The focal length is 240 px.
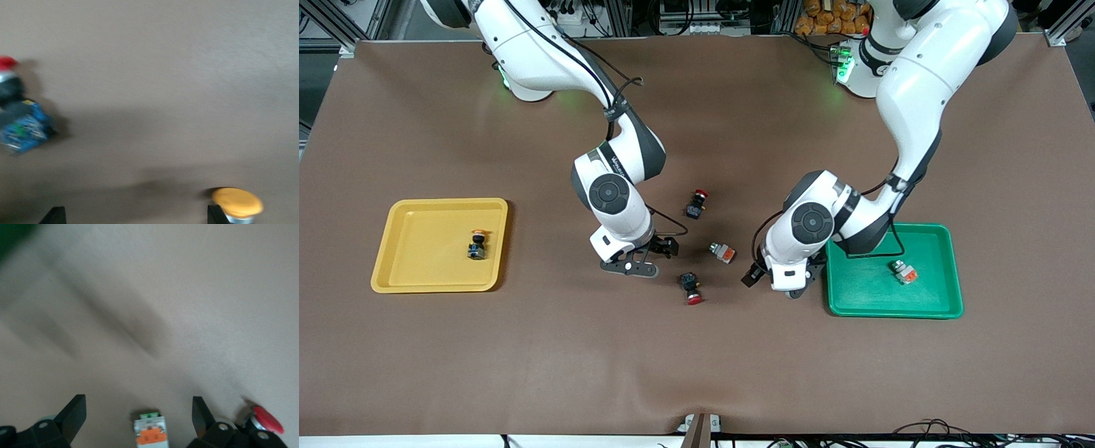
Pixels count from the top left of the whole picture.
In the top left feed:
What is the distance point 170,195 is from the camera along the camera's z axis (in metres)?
0.22

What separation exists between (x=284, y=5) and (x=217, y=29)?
5.9 cm

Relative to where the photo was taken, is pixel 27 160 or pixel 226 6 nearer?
pixel 226 6

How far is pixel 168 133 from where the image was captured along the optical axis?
21.9 cm

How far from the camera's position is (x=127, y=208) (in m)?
0.23

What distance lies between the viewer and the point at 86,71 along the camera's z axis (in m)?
0.22

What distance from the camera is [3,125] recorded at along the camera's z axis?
195 mm

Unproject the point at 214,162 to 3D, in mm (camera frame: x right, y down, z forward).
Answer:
(60, 47, 218)

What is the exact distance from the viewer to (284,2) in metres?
0.20

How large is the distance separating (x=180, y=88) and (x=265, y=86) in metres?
0.07

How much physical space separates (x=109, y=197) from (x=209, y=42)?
169 millimetres

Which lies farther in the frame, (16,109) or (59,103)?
(59,103)

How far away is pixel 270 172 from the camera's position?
21.6 cm

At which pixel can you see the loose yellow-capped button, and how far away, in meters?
(235, 205), 0.190 meters

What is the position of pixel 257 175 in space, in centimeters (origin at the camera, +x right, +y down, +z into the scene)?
(9.9, 5.8, 21.7)

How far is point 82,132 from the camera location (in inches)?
8.82

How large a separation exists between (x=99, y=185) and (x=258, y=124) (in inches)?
6.18
